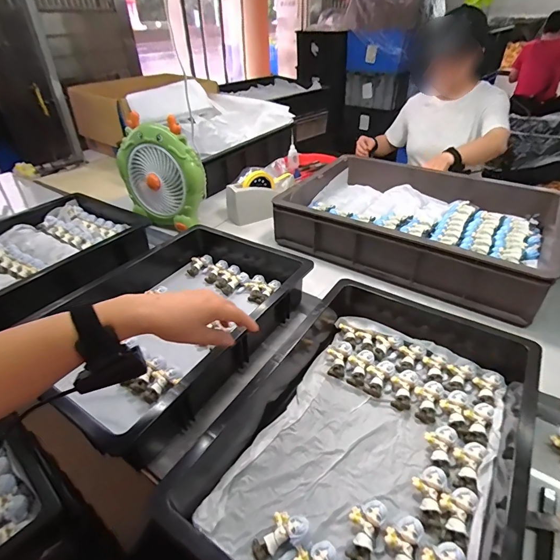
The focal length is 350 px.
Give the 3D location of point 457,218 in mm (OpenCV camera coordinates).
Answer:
(405, -140, 804)

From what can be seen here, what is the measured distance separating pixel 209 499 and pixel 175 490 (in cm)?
3.9

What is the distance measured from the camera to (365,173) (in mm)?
1047

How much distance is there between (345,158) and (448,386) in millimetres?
719

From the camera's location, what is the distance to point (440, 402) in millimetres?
478

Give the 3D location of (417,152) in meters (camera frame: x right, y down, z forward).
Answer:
(0.501, -0.463, 1.284)

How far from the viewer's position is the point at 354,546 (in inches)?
13.98

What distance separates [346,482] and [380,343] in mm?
219

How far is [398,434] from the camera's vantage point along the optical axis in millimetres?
459

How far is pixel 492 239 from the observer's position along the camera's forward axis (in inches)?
28.90

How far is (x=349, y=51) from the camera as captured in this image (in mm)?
2160

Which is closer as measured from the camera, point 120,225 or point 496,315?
point 496,315

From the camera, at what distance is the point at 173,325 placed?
37.7cm

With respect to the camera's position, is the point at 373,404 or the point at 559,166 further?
the point at 559,166

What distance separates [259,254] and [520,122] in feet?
6.194

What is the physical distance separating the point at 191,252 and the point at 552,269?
69.3cm

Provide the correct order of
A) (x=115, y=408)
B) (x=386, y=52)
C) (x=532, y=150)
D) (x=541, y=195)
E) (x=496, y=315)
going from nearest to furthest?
(x=115, y=408) < (x=496, y=315) < (x=541, y=195) < (x=532, y=150) < (x=386, y=52)

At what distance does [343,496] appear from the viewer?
1.325ft

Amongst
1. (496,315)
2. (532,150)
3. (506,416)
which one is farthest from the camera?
(532,150)

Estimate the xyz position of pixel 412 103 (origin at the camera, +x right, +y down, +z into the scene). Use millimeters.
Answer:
(483, -647, 1295)

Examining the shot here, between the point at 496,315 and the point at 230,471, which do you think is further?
the point at 496,315

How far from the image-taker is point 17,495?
0.484 m

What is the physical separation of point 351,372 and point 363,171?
0.700 m
